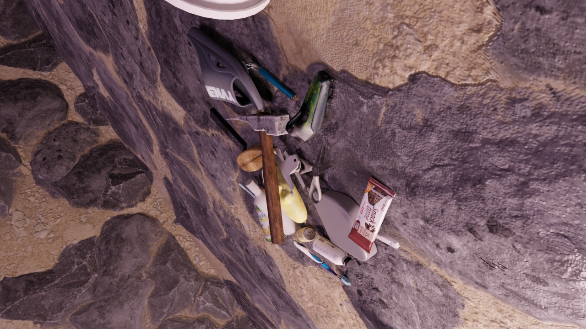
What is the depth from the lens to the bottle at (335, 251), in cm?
101.9
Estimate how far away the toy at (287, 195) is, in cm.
102.2
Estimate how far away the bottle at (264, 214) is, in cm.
108.1
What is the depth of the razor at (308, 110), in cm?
72.5
